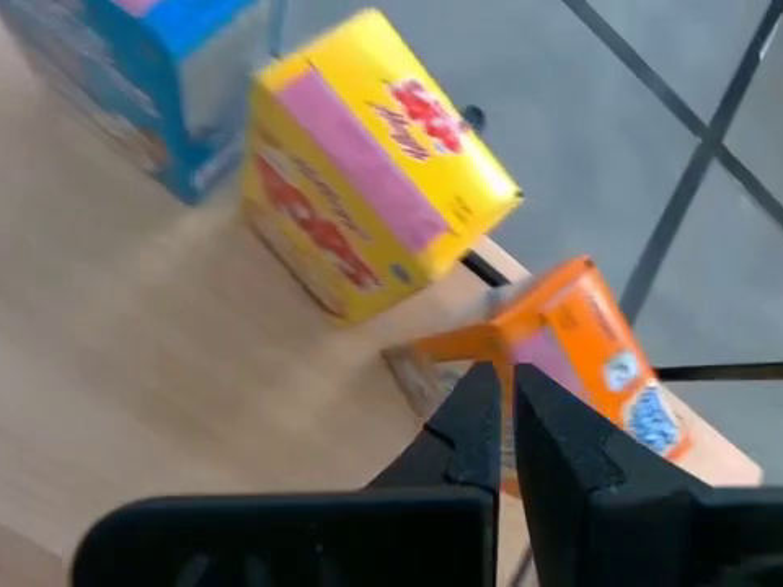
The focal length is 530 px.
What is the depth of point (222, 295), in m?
0.237
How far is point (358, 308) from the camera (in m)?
0.212
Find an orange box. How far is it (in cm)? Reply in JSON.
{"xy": [588, 362], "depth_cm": 15.4}
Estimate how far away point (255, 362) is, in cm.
23.7
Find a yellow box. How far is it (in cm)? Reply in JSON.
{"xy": [376, 163], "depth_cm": 14.1}
